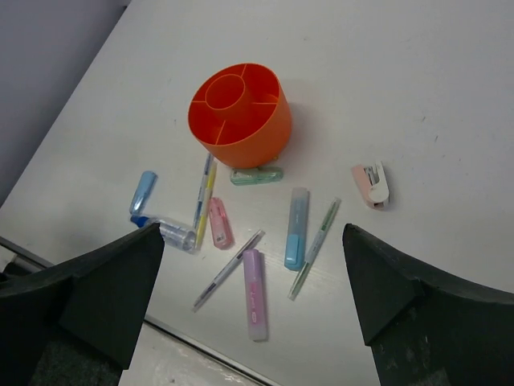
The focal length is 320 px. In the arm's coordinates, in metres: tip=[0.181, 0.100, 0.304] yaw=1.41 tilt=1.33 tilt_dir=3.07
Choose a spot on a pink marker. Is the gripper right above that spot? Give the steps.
Pink marker: pixel (252, 260)
Going straight down, the gripper lands at: (340, 299)
Error right in the picture: about -0.114 m
Error up in the picture: about 0.052 m
Picture right, in the arm's axes = (cos(yaw), sin(yaw)) = (cos(1.41), sin(1.41)) = (0.160, 0.987)
Picture up, in the arm's axes = (-sin(yaw), cos(yaw)) = (-0.987, 0.160)
Move = error right * picture right + error up * picture up = -0.114 * (0.160, 0.987) + 0.052 * (-0.987, 0.160) = (-0.070, -0.104) m
Target = tip + move = (0.181, 0.100) + (-0.070, -0.104) = (0.111, -0.004) m
Distance to move = sqrt((-0.070)^2 + (-0.104)^2) = 0.125 m
Lined up (within 0.02 m)? 0.125 >= 0.02, so no
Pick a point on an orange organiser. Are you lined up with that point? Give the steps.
Orange organiser: pixel (239, 114)
Going straight down, the gripper lands at: (340, 299)
Error right in the picture: about -0.101 m
Error up in the picture: about 0.237 m
Picture right, in the arm's axes = (cos(yaw), sin(yaw)) = (cos(1.41), sin(1.41)) = (0.160, 0.987)
Picture up, in the arm's axes = (-sin(yaw), cos(yaw)) = (-0.987, 0.160)
Move = error right * picture right + error up * picture up = -0.101 * (0.160, 0.987) + 0.237 * (-0.987, 0.160) = (-0.250, -0.062) m
Target = tip + move = (0.181, 0.100) + (-0.250, -0.062) = (-0.069, 0.038) m
Distance to move = sqrt((-0.250)^2 + (-0.062)^2) = 0.258 m
Lined up (within 0.02 m)? 0.258 >= 0.02, so no
